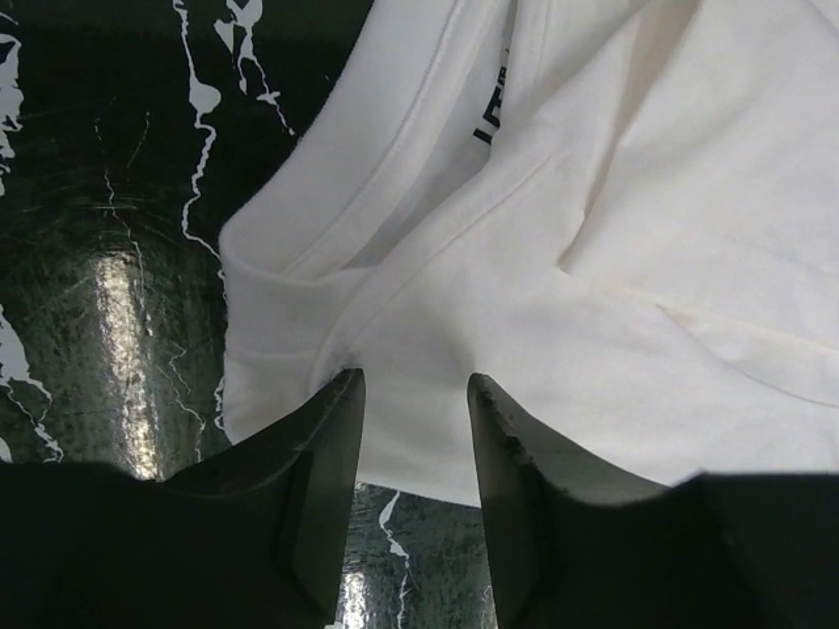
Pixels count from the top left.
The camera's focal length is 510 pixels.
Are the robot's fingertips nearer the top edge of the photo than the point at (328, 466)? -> yes
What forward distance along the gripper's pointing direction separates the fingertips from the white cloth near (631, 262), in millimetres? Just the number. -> 33
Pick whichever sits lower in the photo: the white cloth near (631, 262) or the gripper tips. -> the gripper tips
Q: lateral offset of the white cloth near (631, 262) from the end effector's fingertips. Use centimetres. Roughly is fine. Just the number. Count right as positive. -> 7
